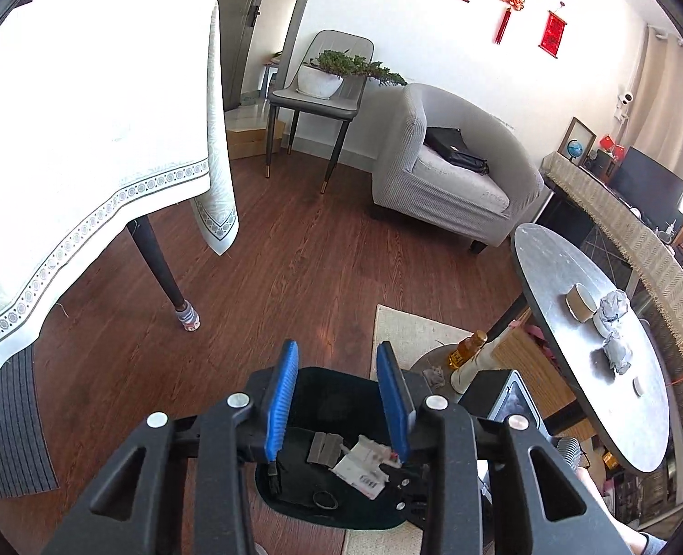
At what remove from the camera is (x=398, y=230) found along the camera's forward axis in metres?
1.271

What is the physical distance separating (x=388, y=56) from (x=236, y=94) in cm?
162.0

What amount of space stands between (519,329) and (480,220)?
90.3 cm

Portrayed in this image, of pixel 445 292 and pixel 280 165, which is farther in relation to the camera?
pixel 280 165

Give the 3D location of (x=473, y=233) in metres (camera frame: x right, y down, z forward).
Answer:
(0.608, -0.200, 1.184)

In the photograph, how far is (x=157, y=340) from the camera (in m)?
0.603

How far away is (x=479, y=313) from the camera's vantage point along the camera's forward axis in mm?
1022

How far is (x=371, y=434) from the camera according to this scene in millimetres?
498

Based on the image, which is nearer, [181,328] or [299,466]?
[299,466]

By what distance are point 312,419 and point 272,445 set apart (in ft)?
1.726

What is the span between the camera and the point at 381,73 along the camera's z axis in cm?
110.7

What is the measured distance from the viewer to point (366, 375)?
2.355ft

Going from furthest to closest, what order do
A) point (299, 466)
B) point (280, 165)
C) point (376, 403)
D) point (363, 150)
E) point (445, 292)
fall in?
point (363, 150) > point (280, 165) > point (445, 292) > point (299, 466) > point (376, 403)

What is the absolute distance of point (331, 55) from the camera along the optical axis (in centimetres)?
95.0

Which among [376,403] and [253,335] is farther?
[253,335]

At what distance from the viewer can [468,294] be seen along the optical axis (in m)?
1.089

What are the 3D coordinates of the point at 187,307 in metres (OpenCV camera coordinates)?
(-0.376, 0.075, 0.612)

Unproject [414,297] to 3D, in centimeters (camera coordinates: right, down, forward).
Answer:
(26.1, 7.3, 98.2)

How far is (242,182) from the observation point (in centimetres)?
123.7

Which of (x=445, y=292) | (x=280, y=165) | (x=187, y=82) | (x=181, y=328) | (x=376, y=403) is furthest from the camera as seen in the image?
(x=280, y=165)

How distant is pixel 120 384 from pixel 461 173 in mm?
1371

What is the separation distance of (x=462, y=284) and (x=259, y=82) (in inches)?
112.78

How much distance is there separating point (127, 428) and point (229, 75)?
8.518 feet
